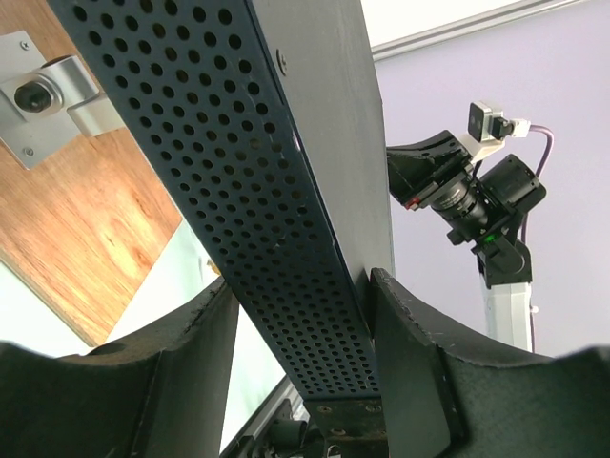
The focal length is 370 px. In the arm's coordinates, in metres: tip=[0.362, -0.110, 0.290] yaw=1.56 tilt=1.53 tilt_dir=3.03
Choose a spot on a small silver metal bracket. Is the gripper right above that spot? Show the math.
Small silver metal bracket: pixel (51, 102)
Spot straight below the gripper: (303, 276)
Error right in the picture ~ -0.015 m
Error up in the picture ~ 0.193 m
Picture right, in the arm's axes = (cos(yaw), sin(yaw)) = (cos(1.56), sin(1.56)) = (0.011, 1.000)
Picture up, in the arm's axes = (-sin(yaw), cos(yaw)) = (-1.000, 0.011)
Move = error right * picture right + error up * picture up = -0.015 * (0.011, 1.000) + 0.193 * (-1.000, 0.011) = (-0.193, -0.013) m
Goal = tip + move = (0.362, -0.110) + (-0.193, -0.013) = (0.169, -0.123) m
Length of the move = sqrt((-0.193)**2 + (-0.013)**2) = 0.193 m
Lined up (within 0.02 m)? 0.193 >= 0.02, so no
